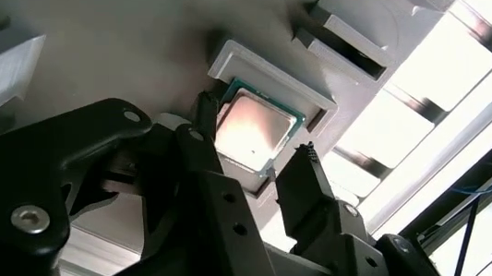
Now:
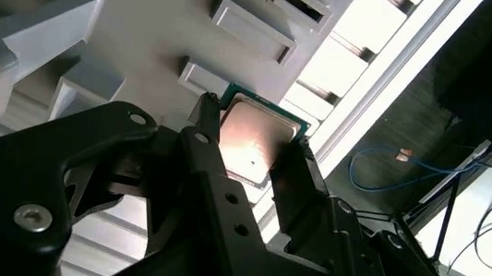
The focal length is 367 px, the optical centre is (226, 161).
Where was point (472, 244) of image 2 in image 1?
[490, 265]
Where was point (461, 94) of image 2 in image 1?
hidden
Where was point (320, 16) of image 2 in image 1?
[380, 68]
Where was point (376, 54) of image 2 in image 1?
[446, 112]
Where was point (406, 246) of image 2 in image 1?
on the gripper
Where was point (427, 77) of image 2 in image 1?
hidden
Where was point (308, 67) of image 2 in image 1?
[348, 130]
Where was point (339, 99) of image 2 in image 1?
[388, 170]
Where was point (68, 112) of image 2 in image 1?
hidden
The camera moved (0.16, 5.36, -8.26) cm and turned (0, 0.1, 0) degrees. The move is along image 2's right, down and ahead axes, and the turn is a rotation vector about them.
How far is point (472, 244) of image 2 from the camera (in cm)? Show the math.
Same point in image 1: (490, 265)
Lens distortion: small
With the camera's turn undone = (490, 265) rotated by (0, -0.1, 0) degrees = (489, 265)
Disparity in y = 265 - 244 = 21 px
Pixels from centre = 265 - 161 = 104 px
Depth = (focal length · move down - pixels from centre · move ahead) / disparity = (367 · 5.36 - 104 · (-8.26)) / 21 = (1967.12 - (-859.04)) / 21 = 2826.16 / 21 = 134.6 cm
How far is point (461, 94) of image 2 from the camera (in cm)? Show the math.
Same point in image 1: hidden, so can't triangulate
Estimated depth ≈ 111.0 cm
